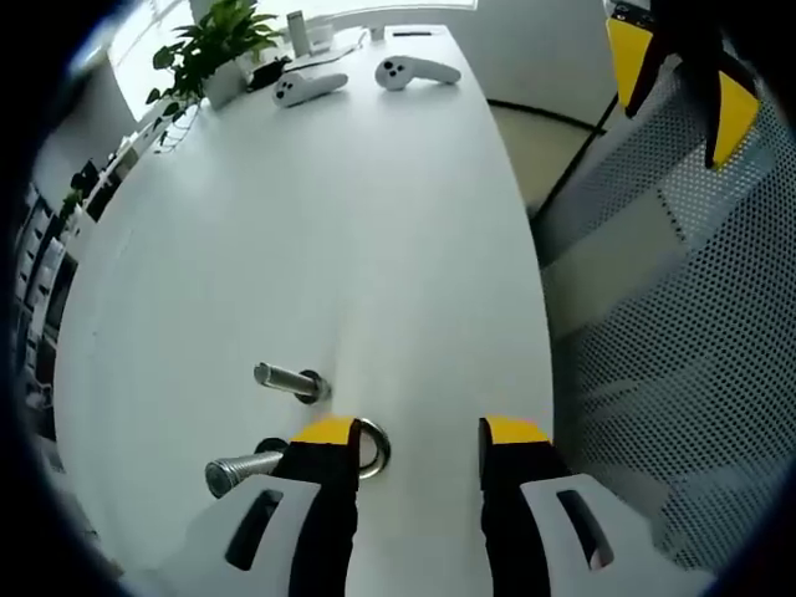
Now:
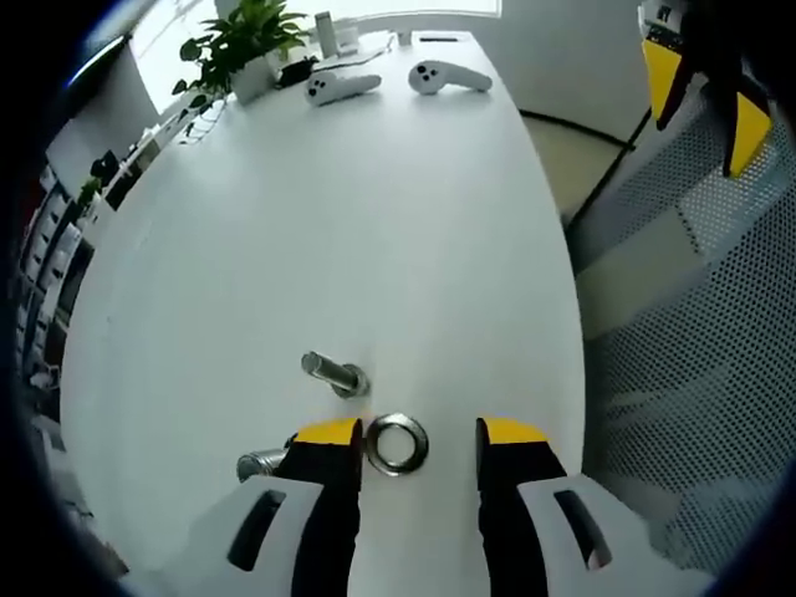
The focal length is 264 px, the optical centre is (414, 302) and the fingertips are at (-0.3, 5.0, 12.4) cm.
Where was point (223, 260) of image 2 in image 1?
[197, 269]
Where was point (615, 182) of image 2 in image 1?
[581, 170]
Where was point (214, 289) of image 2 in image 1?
[190, 299]
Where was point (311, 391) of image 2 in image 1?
[275, 397]
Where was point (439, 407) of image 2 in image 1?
[402, 410]
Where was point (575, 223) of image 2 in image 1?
[540, 214]
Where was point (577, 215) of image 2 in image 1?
[543, 206]
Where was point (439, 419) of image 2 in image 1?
[409, 422]
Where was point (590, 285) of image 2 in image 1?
[558, 277]
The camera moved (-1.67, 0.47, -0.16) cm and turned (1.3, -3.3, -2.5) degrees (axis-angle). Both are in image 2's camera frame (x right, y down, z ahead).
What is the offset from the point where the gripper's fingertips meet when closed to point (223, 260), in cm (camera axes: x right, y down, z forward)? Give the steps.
Match in image 1: (197, 269)
Lens distortion: too large to triangulate
Depth by eye ≈ 20.2 cm
Right of the camera ≈ -18.4 cm
Down from the camera ≈ -4.0 cm
From the fingertips = (right, down, depth) − fingertips = (-18.4, -4.0, 20.2) − (-0.3, 5.0, 12.4) = (-18.1, -9.0, 7.8) cm
Between the fingers? no
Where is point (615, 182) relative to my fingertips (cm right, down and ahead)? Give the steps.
Match in image 1: (581, 170)
Lens distortion: too large to triangulate
Depth by eye ≈ 13.1 cm
Right of the camera ≈ 14.2 cm
Down from the camera ≈ -8.5 cm
From the fingertips = (right, down, depth) − fingertips = (14.2, -8.5, 13.1) − (-0.3, 5.0, 12.4) = (14.5, -13.5, 0.7) cm
Between the fingers? no
